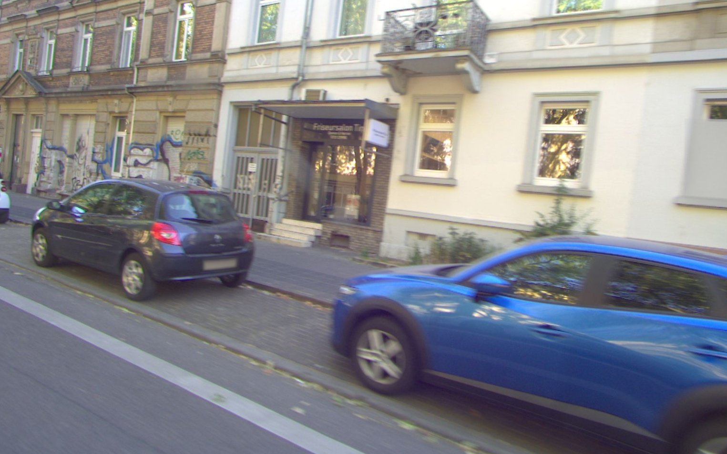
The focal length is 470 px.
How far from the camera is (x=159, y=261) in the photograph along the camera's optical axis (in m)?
6.06

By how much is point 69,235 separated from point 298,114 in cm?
682

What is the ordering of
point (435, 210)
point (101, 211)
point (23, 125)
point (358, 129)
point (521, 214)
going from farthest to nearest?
point (23, 125), point (358, 129), point (435, 210), point (521, 214), point (101, 211)

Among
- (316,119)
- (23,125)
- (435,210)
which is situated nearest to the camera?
(435,210)

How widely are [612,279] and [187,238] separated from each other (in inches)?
200

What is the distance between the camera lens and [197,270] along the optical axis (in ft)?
21.0

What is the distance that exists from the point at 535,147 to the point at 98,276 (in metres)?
8.28

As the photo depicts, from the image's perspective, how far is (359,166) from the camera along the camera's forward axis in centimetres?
1613

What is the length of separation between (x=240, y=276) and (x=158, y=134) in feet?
38.3

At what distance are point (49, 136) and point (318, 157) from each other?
14.7 m

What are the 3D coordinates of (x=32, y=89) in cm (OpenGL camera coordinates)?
(-1472, 592, -2212)

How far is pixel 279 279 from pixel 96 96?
15.7 m

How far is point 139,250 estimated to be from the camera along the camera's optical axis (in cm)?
612

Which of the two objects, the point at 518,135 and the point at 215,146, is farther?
the point at 215,146

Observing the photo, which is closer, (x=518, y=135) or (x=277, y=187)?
(x=518, y=135)

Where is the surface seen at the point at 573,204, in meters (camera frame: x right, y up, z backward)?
(4.20, 0.43, -9.09)

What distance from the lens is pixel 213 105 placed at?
1520 centimetres

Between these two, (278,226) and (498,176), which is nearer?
(498,176)

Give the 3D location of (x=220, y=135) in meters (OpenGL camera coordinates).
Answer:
(-4.42, 2.74, -15.01)

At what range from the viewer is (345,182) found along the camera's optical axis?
15658 mm

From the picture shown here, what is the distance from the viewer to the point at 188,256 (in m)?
6.29

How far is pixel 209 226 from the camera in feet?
21.4

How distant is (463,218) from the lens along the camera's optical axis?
10.4 meters
